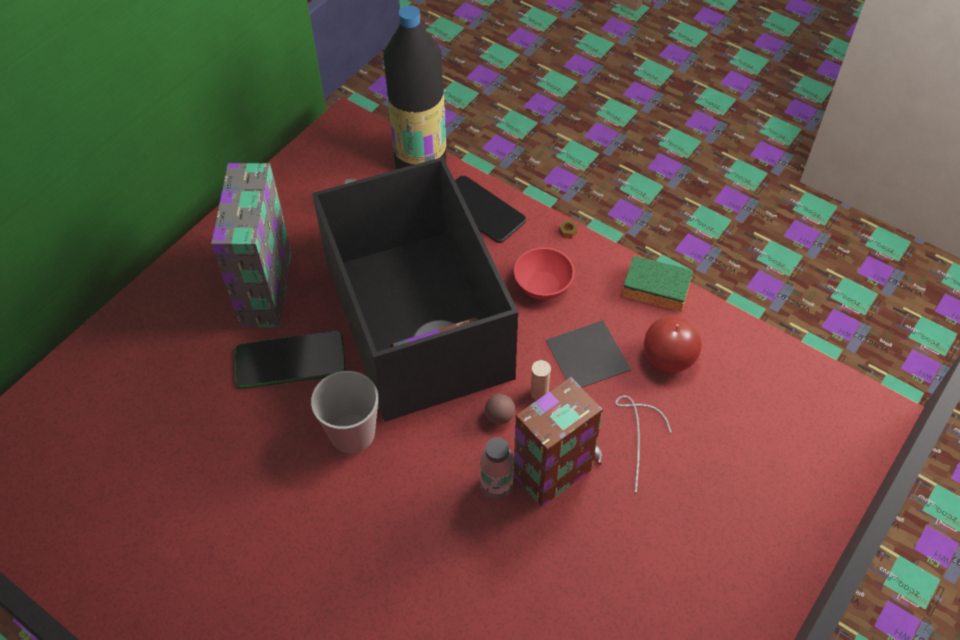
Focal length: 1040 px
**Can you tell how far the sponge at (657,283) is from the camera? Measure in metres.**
1.57

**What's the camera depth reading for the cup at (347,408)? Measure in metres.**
1.47

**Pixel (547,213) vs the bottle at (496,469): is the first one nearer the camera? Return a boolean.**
False

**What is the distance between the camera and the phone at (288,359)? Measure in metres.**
1.53

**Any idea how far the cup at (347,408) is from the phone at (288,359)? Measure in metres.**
0.13

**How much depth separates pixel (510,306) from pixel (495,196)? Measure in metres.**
0.32

